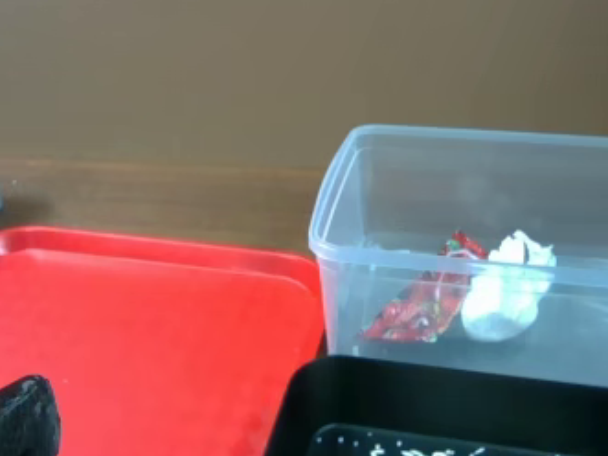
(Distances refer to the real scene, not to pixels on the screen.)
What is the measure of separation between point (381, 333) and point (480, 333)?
0.169 ft

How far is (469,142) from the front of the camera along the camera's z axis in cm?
41.9

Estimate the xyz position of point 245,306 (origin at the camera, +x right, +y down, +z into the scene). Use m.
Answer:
(-0.040, 0.054, 0.426)

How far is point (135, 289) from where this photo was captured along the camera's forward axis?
44.9cm

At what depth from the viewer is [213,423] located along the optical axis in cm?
33.8

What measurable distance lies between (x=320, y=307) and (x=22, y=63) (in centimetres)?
44.3

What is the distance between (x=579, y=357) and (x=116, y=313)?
0.30 m

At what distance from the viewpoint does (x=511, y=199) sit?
0.43 metres

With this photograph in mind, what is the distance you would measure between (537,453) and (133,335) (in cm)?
25.5

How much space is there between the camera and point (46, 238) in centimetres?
49.8

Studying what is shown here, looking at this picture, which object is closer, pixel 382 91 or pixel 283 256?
pixel 283 256

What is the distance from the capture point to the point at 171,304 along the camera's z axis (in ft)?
1.42

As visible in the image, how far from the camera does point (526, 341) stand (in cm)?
29.4

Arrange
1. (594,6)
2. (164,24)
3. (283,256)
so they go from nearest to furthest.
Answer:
(283,256)
(594,6)
(164,24)

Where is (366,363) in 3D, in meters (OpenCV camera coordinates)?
(0.033, 0.070, 0.316)

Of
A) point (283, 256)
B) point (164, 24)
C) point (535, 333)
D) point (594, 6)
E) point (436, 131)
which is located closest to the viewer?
point (535, 333)

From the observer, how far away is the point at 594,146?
0.40 meters

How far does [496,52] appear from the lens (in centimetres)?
54.7

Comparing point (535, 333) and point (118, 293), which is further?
point (118, 293)

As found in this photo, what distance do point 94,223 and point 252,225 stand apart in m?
0.14

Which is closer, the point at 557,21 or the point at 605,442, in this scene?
the point at 605,442

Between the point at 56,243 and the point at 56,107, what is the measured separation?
0.22 m

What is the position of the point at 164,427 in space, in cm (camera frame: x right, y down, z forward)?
(-7.5, 10.8, 33.7)
